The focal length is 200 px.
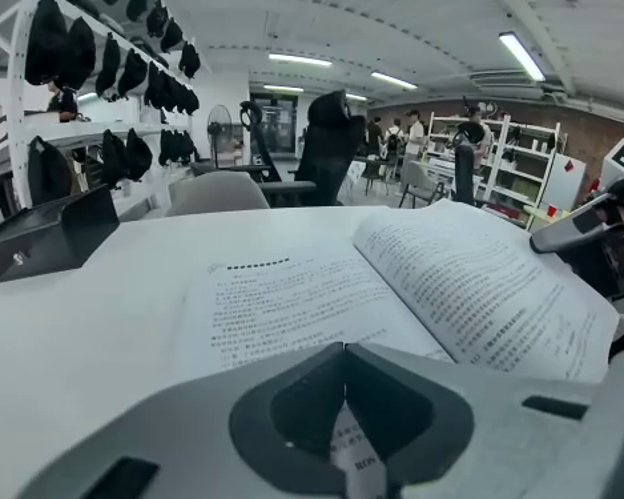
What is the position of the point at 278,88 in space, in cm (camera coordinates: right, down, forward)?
(-102.2, -433.5, 457.2)

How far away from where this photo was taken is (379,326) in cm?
14.6

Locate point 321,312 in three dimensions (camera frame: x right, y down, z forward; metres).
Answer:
(0.007, 0.052, 0.161)

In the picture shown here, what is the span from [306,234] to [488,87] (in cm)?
500.2

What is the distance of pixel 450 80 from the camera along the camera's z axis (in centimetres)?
285.3

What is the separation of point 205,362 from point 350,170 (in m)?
2.344

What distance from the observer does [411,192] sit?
2226 millimetres

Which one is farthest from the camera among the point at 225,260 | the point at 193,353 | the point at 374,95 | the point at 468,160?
the point at 374,95

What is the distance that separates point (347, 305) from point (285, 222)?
0.630ft

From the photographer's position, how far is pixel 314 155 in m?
1.012

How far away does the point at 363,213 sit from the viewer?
376mm

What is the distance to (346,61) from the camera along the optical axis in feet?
11.139

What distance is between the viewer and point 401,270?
7.06 inches

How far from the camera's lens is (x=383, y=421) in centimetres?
7.0

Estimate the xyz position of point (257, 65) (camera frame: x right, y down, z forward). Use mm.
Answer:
(-1489, -4472, 3863)

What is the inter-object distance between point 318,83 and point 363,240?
6.216 m

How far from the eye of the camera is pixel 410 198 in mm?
3104

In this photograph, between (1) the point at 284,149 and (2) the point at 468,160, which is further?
(1) the point at 284,149

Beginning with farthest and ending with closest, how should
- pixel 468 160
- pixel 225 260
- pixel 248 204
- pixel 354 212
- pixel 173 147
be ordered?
1. pixel 173 147
2. pixel 468 160
3. pixel 248 204
4. pixel 354 212
5. pixel 225 260

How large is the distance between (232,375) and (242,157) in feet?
18.509

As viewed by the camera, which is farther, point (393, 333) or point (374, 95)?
point (374, 95)

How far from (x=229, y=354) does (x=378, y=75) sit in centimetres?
530.8

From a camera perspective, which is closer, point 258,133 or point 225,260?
point 225,260
